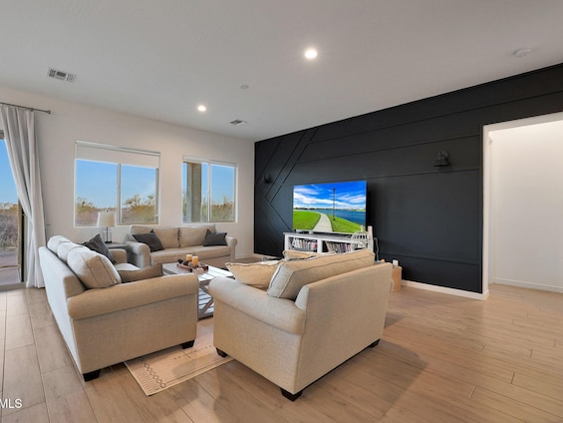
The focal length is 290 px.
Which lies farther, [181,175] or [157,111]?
[181,175]

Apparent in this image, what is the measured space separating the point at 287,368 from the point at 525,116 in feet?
13.5

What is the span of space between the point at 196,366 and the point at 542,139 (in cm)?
566

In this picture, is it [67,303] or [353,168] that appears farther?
[353,168]

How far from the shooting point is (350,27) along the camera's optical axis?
8.91ft

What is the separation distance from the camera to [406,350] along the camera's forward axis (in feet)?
8.37

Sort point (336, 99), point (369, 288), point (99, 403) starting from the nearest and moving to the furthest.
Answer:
point (99, 403)
point (369, 288)
point (336, 99)

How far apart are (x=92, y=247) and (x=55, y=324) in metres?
0.92

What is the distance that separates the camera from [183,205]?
605cm

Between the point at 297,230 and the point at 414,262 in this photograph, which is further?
the point at 297,230

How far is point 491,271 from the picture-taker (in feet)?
16.6

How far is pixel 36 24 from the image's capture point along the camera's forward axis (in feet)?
8.45

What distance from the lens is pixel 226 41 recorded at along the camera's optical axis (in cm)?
289

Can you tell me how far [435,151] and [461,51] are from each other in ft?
5.11

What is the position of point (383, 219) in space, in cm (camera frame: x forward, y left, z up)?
(499, -169, -14)

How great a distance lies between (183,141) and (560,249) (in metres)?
6.54

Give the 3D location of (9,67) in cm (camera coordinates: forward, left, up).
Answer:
(336, 325, 172)

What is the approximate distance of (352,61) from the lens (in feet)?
10.9

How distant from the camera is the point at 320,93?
168 inches

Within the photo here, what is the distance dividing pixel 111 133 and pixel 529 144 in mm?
6795

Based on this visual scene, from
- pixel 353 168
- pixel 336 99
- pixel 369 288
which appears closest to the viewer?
pixel 369 288

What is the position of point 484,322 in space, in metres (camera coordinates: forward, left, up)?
(3.23, -2.16, -1.19)

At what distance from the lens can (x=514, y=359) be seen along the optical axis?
2447mm
